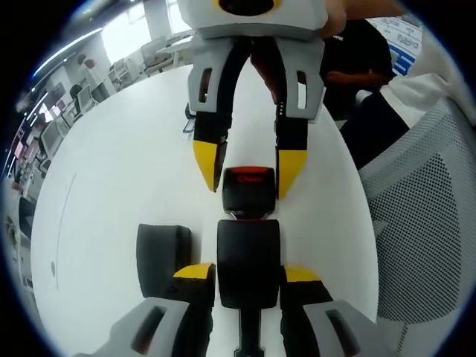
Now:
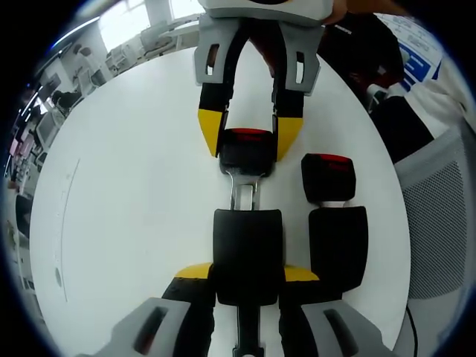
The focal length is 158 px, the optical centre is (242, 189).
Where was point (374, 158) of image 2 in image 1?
[326, 169]
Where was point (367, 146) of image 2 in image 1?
[319, 158]
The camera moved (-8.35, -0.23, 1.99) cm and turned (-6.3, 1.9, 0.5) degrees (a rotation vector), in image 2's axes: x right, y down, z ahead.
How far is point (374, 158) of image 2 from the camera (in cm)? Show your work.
In image 1: (326, 169)
Lens distortion: too large to triangulate
Estimated depth ≈ 16.1 cm
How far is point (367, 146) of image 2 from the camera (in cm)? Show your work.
In image 1: (319, 158)
Lens distortion: too large to triangulate
Estimated depth ≈ 16.8 cm
